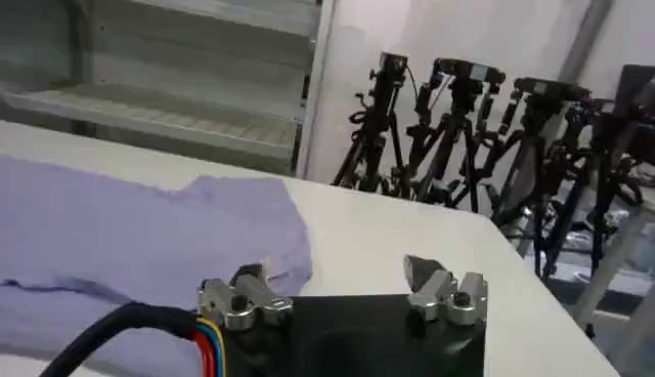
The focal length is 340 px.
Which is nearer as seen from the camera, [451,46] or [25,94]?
[25,94]

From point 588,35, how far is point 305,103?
134.3 cm

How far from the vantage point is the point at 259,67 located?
4.276 ft

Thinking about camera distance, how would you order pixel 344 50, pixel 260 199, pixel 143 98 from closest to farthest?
1. pixel 260 199
2. pixel 143 98
3. pixel 344 50

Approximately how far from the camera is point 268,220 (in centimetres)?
50.6

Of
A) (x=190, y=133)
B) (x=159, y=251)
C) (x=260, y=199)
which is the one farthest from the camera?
(x=190, y=133)

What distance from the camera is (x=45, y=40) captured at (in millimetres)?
1145

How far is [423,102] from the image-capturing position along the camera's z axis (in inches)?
42.82

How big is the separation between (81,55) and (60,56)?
0.301 feet

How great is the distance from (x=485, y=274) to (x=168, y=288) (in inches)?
16.42

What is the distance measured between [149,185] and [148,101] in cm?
86.9

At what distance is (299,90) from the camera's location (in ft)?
4.363

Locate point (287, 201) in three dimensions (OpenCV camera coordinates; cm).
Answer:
(-7.5, 1.1, 57.4)

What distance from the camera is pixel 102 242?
0.391m

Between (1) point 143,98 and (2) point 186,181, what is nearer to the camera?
(2) point 186,181

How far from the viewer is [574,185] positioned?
1190 mm

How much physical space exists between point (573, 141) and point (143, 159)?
122.7 cm

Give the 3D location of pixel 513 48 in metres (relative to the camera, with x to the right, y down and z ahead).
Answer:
(0.796, -0.640, 1.473)

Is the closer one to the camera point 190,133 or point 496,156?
point 190,133

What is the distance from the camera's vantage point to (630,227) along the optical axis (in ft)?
3.672

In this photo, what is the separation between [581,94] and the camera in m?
1.004

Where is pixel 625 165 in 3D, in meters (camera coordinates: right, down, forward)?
(0.951, -0.095, 1.085)

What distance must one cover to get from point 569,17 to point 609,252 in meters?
0.978
